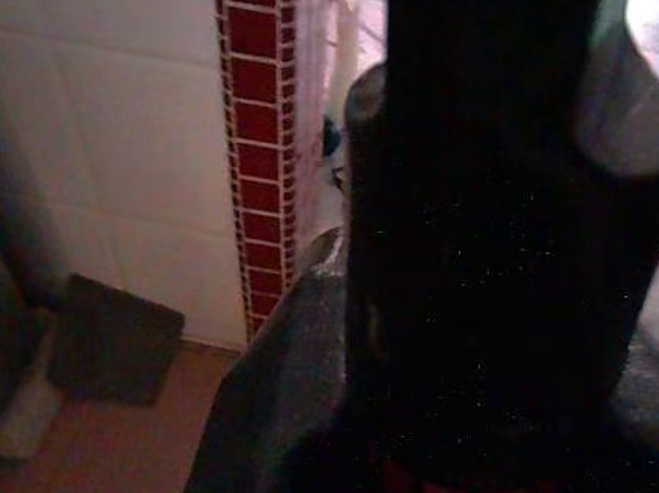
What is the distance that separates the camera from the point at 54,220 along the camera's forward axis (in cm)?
83.4

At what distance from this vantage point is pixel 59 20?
0.60 m

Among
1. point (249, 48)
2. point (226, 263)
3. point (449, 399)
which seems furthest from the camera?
point (226, 263)

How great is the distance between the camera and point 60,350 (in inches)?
35.01

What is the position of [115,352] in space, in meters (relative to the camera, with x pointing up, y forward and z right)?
(-0.146, 0.904, -0.297)

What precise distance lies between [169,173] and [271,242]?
0.14m

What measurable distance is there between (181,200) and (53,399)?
1.155 feet

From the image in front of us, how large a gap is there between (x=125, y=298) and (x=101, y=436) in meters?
0.19

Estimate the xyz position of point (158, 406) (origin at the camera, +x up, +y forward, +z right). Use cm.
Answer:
(-22.1, 89.8, -23.5)

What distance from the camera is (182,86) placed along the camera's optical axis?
613 mm

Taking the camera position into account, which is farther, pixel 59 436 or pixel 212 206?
pixel 59 436

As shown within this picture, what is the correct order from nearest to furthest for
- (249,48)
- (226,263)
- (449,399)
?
(449,399)
(249,48)
(226,263)

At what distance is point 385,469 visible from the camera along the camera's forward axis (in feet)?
0.22

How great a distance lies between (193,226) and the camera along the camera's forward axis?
76.9cm

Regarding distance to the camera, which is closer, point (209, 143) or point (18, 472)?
point (209, 143)

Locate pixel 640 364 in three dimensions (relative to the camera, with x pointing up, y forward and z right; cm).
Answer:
(-1.2, 6.2, 3.3)

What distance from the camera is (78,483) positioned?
0.83 m

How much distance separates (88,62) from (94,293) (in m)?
0.39

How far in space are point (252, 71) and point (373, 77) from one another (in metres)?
0.53

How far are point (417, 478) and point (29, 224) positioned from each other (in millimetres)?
883

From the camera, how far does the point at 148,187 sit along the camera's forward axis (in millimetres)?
739

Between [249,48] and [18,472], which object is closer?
[249,48]

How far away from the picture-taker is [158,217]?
2.541 ft
